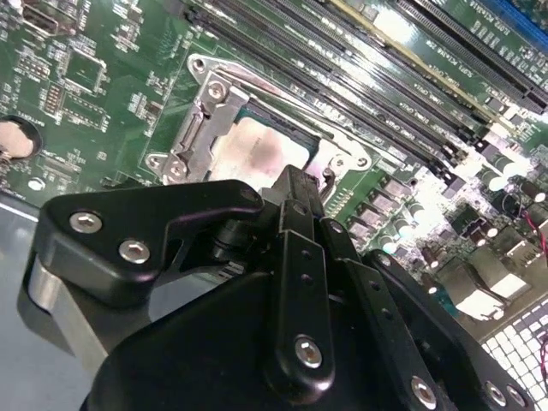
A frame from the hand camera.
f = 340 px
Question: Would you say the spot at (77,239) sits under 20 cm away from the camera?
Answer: Yes.

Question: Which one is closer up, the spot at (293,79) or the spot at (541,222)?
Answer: The spot at (293,79).

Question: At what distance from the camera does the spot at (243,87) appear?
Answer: 15.9 cm.

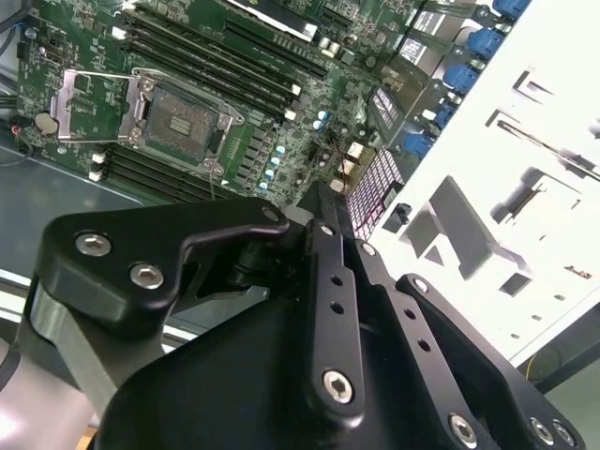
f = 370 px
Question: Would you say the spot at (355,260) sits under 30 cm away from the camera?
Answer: Yes.

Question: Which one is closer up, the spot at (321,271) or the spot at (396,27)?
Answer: The spot at (321,271).

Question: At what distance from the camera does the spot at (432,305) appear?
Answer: 10.7 cm.

